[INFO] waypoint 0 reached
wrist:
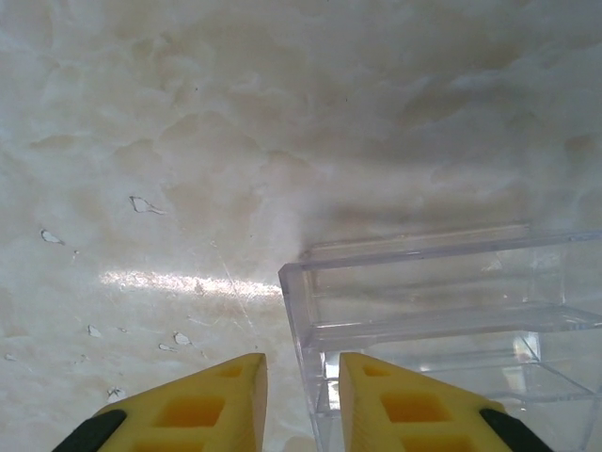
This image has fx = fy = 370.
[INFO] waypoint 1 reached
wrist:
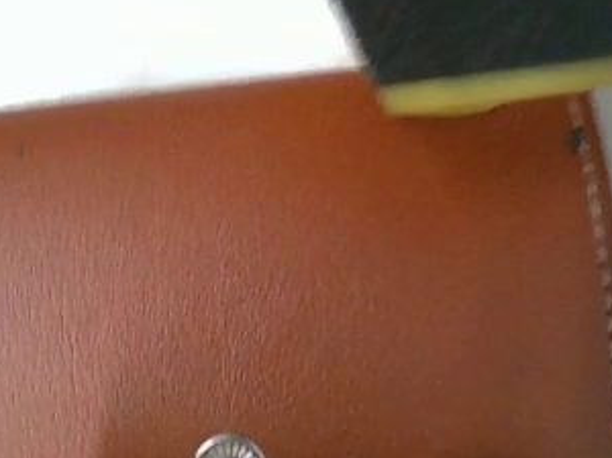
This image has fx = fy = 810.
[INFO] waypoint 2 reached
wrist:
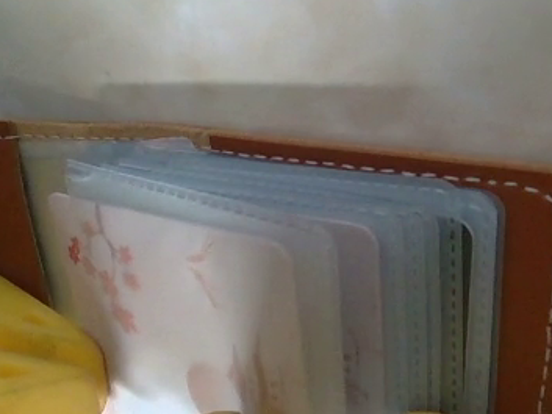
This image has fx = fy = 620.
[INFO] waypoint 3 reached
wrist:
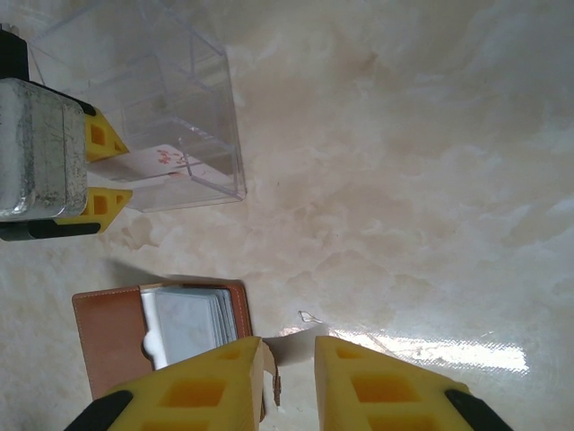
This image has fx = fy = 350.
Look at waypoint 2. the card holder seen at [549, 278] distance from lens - 0.08 m
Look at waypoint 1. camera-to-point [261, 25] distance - 0.12 m
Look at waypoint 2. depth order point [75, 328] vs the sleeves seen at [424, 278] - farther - point [75, 328]
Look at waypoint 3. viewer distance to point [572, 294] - 0.16 m
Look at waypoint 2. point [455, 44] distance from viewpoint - 0.08 m
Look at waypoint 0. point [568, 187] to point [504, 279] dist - 0.05 m
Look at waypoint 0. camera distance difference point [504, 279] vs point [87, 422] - 0.11 m
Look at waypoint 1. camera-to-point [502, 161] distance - 0.10 m
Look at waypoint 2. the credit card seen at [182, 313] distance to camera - 0.10 m
